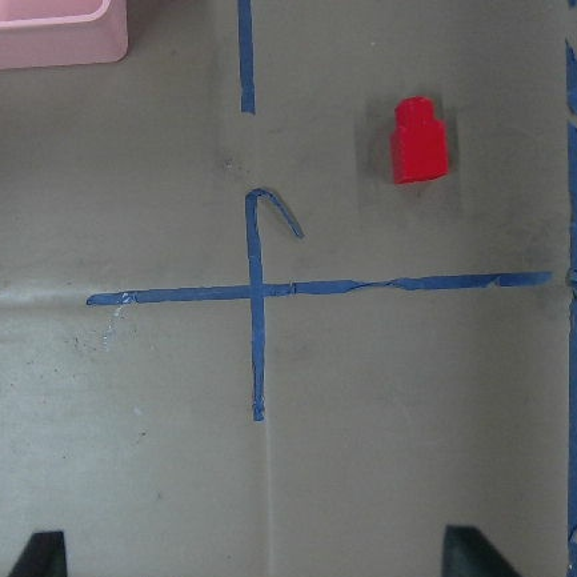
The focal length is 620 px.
1. which direction should the robot hand go, and how much, to face the red block straight on
(in inches)
Approximately 5.4 inches right and 5.8 inches up.
2. Estimate how much forward motion is left before the fingertips come level with the red block. (in inches)
Something like 11.5 inches.
